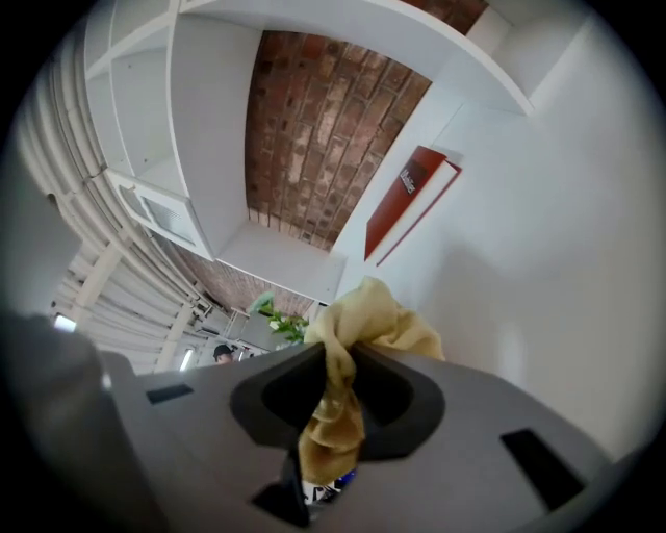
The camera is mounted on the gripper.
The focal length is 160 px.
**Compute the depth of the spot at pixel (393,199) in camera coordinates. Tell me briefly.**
Depth: 32.5 centimetres.

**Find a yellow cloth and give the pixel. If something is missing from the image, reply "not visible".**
(374,319)

